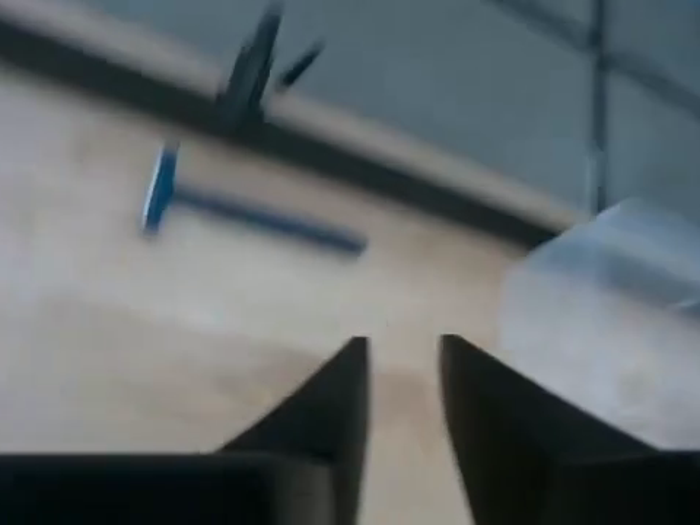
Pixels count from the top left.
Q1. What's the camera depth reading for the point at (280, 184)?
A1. Relative to the camera, the point at (280, 184) sits at a depth of 26.1 centimetres.

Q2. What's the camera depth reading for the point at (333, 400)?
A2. Relative to the camera, the point at (333, 400) sits at a depth of 7.3 centimetres.

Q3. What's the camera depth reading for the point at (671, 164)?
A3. Relative to the camera, the point at (671, 164) sits at a depth of 186.3 centimetres.

